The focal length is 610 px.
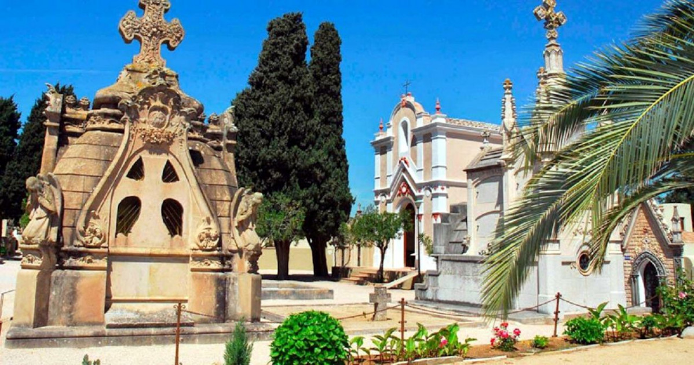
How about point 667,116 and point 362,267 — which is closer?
point 667,116

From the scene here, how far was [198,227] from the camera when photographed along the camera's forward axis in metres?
9.87

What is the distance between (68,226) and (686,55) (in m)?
8.22

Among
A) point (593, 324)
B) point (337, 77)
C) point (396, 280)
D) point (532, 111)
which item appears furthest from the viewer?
point (337, 77)

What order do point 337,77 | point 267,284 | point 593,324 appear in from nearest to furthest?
point 593,324 < point 267,284 < point 337,77

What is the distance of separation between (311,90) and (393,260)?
13098 mm

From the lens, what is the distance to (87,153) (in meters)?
9.65

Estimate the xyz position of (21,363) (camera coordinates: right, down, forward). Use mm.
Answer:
(-4139, 2299, 7809)

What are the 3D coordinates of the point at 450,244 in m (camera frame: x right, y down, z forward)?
(3.57, 2.14, 21.09)

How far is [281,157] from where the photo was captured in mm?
30547

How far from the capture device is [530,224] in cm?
552

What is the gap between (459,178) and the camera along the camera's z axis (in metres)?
37.5

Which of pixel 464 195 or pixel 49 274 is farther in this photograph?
pixel 464 195

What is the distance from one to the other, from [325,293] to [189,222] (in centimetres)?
1230

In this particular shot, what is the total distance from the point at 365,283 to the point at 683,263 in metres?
16.6

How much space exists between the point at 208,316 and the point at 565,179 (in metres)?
6.37

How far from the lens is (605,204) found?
5.30 meters

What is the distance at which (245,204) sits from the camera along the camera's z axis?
10.1 metres

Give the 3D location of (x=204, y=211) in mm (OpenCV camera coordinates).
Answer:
(-2295, 463, 9922)

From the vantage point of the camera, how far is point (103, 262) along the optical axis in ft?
30.3

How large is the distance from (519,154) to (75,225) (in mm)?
6641

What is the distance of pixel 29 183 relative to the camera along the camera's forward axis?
344 inches

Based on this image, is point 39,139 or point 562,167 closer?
point 562,167
